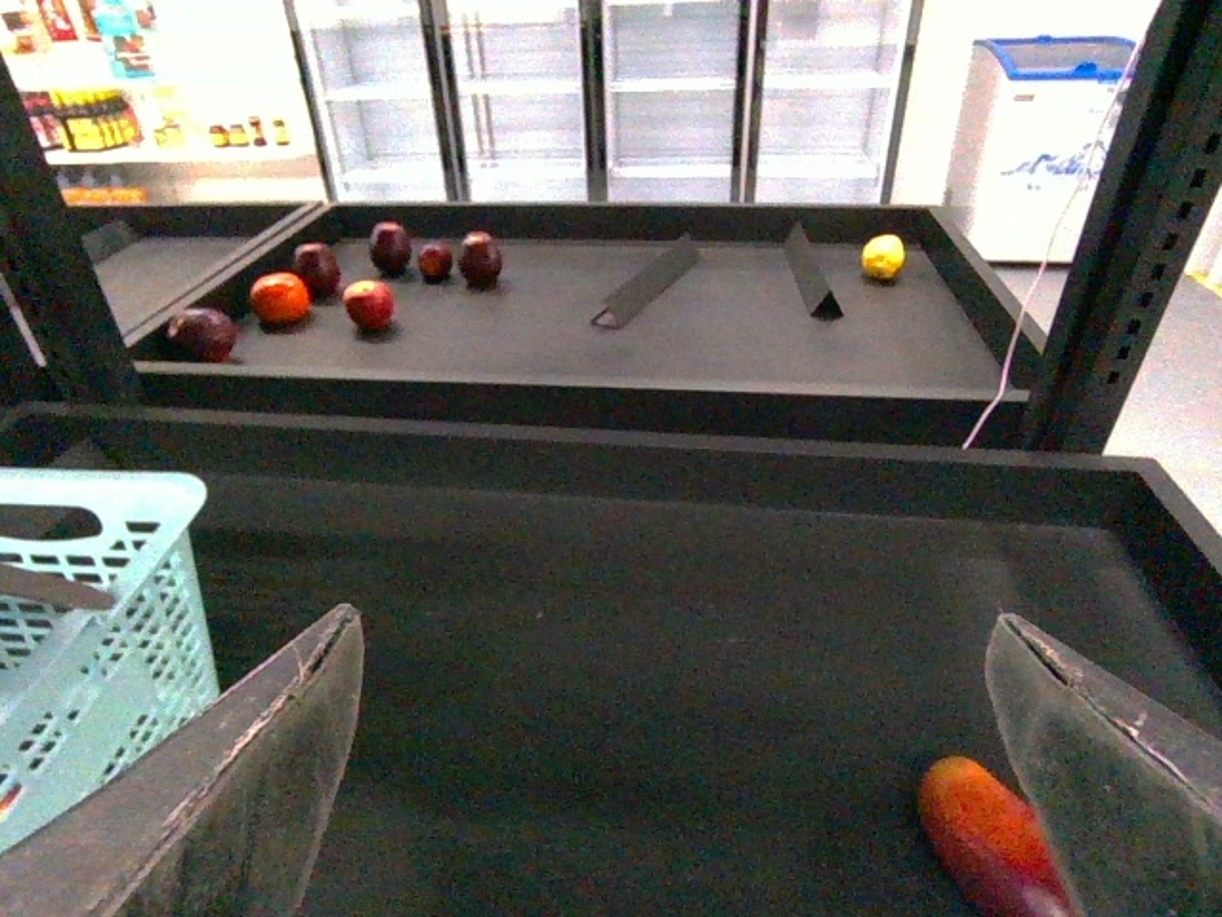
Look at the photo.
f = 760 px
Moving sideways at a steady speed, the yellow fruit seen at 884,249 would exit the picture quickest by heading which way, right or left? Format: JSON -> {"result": "right"}
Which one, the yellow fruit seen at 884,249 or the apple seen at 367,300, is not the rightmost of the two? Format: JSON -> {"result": "the apple"}
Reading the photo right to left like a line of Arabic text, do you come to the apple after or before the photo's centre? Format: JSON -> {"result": "after"}
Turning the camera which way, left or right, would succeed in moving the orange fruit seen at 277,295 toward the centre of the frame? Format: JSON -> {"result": "left"}
